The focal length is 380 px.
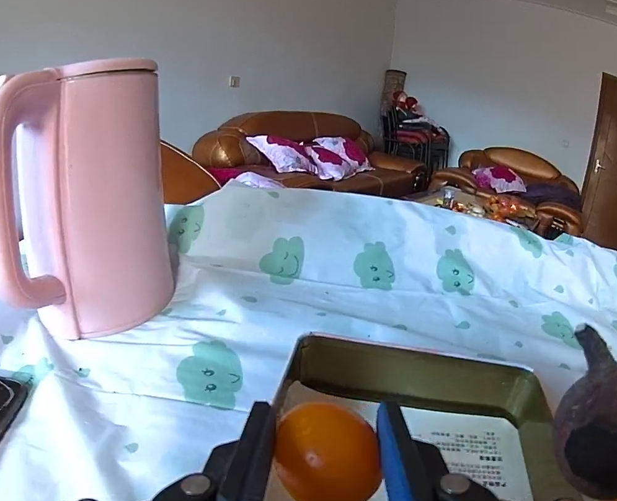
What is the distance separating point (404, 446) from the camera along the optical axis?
0.084 meters

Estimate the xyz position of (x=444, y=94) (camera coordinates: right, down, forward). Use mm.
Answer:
(1604, -1958, 4144)

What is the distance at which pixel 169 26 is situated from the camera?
2134 millimetres

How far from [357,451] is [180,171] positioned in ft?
3.980

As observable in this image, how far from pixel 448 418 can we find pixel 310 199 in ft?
0.959

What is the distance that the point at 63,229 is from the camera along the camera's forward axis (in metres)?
0.237

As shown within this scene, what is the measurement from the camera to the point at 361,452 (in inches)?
3.86

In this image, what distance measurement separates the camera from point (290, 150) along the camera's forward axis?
8.213ft

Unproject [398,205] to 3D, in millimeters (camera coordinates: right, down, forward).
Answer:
(106, -55, 443)

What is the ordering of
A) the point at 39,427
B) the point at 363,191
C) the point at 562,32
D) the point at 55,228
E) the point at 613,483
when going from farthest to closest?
the point at 562,32, the point at 363,191, the point at 55,228, the point at 39,427, the point at 613,483

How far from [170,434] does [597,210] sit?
15.332 ft

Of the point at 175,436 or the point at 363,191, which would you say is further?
the point at 363,191

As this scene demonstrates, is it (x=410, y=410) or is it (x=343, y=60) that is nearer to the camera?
(x=410, y=410)

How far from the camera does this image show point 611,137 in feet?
10.243

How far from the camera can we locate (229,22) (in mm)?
2498

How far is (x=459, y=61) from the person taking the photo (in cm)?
392.9

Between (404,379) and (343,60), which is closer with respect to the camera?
(404,379)

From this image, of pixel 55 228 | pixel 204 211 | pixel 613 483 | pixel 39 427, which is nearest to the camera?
pixel 613 483

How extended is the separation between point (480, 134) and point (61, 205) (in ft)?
14.971

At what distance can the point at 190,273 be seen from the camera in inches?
14.05

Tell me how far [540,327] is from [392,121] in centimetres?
417.1

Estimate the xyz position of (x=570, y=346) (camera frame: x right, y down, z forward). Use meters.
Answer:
(0.259, 0.084, 0.300)

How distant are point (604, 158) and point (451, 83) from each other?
78.64 inches
